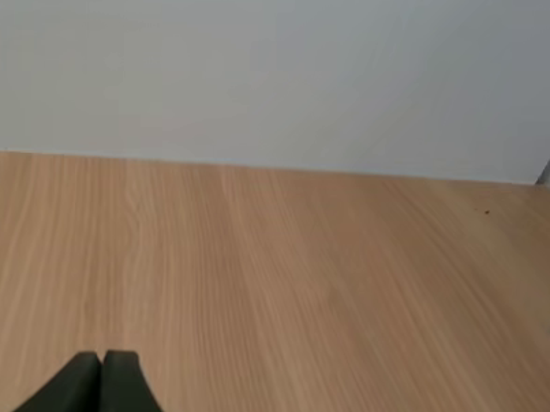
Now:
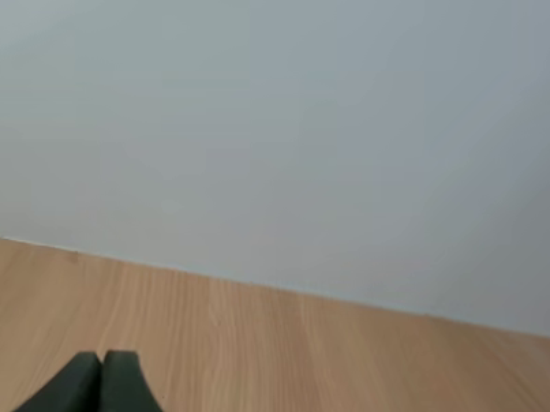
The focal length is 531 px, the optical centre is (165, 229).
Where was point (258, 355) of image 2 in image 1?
[179, 235]
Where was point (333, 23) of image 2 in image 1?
out of view
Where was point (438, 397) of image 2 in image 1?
[358, 253]
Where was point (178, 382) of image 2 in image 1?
[96, 274]
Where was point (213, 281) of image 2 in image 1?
[130, 163]
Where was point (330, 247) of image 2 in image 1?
[248, 114]
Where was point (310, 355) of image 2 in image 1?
[232, 228]
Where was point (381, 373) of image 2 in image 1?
[303, 236]
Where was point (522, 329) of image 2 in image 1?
[438, 175]
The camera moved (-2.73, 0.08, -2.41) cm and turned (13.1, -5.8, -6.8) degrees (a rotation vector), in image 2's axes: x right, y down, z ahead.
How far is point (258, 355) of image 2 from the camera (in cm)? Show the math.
Same point in image 1: (179, 235)
Lens distortion: small
Without the rotation = (179, 235) rotated by (-13.1, 5.8, 6.8) degrees = (226, 364)
Parallax in x = 226 - 258 = -32 px
Pixels from centre = 226 - 165 = 61 px
Depth = (focal length · move right - pixels from centre · move ahead) / parallax = (531 · (-2.73) - 61 · (-2.41)) / (-32) = (-1449.63 - (-147.01)) / (-32) = -1302.62 / (-32) = 40.7 cm
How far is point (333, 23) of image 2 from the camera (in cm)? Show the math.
Same point in image 1: out of view, so can't triangulate
Depth ≈ 40.3 cm
